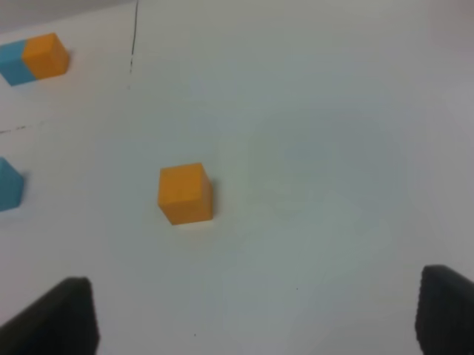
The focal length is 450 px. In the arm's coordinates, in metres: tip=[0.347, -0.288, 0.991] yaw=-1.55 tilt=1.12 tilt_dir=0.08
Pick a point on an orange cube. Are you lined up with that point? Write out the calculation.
Orange cube: pixel (185, 191)
Going straight down, the gripper lands: below the picture
Offset right in the picture ≈ -0.056 m
Offset up in the picture ≈ 0.164 m
Picture right, in the arm's axes = (cos(yaw), sin(yaw)) = (cos(-1.55), sin(-1.55)) = (0.021, -1.000)
Picture up, in the arm's axes = (-sin(yaw), cos(yaw)) = (1.000, 0.021)
Move = offset right × picture right + offset up × picture up = -0.056 × (0.021, -1.000) + 0.164 × (1.000, 0.021) = (0.163, 0.059) m
Target = tip + move = (0.347, -0.288) + (0.163, 0.059) = (0.510, -0.229) m
Length of the move = √(0.163² + 0.059²) = 0.173 m
Lined up (within 0.02 m)? 0.173 ≥ 0.02, so no
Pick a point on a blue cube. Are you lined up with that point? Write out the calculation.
Blue cube: pixel (10, 179)
Going straight down, the gripper lands: below the picture
Offset right in the picture ≈ -0.221 m
Offset up in the picture ≈ 0.216 m
Picture right, in the arm's axes = (cos(yaw), sin(yaw)) = (cos(-1.55), sin(-1.55)) = (0.021, -1.000)
Picture up, in the arm's axes = (-sin(yaw), cos(yaw)) = (1.000, 0.021)
Move = offset right × picture right + offset up × picture up = -0.221 × (0.021, -1.000) + 0.216 × (1.000, 0.021) = (0.211, 0.226) m
Target = tip + move = (0.347, -0.288) + (0.211, 0.226) = (0.558, -0.062) m
Length of the move = √(0.211² + 0.226²) = 0.309 m
Lined up (within 0.02 m)? 0.309 ≥ 0.02, so no
